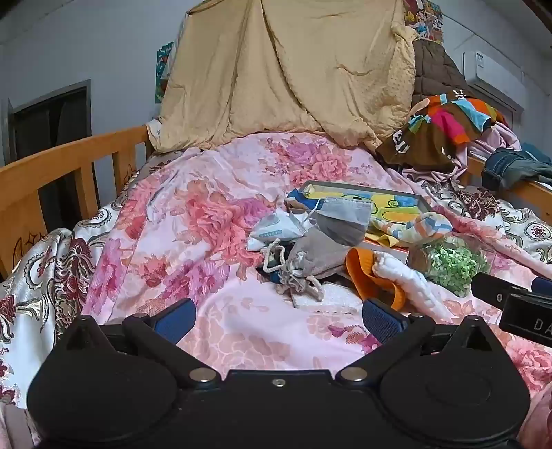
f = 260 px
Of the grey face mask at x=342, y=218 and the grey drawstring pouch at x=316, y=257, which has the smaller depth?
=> The grey drawstring pouch
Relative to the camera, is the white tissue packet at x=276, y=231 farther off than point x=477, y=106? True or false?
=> False
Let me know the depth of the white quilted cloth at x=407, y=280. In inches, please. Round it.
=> 11in
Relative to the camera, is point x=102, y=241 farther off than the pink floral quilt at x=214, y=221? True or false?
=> False
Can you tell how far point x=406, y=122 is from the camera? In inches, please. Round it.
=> 35in
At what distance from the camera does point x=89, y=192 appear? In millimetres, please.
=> 437mm
